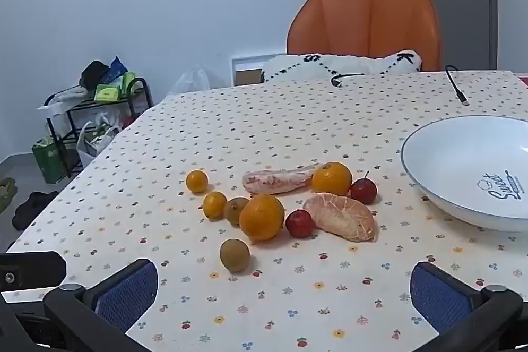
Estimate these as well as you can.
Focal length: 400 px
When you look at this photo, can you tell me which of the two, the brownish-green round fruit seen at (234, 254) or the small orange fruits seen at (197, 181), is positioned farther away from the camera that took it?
The small orange fruits is deeper.
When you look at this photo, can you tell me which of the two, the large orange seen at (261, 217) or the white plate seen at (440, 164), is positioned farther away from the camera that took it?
The white plate is deeper.
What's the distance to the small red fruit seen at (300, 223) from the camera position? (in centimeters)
I'd say 34.7 centimeters.
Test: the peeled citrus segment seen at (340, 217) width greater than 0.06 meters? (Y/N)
N
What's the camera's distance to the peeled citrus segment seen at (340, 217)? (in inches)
About 13.7 inches.
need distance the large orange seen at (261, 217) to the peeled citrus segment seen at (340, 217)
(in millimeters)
~70 millimeters
